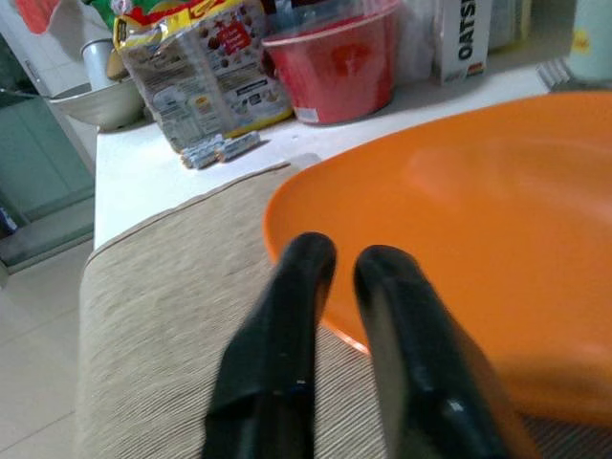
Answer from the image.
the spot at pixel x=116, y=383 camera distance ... 16 cm
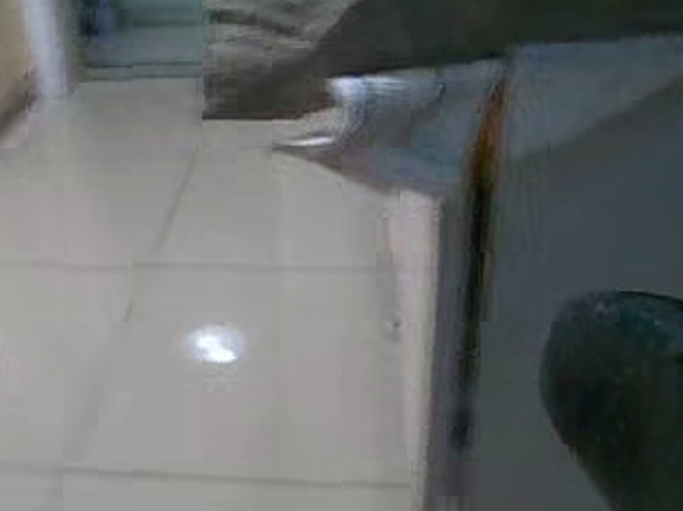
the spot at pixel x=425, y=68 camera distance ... 35 cm
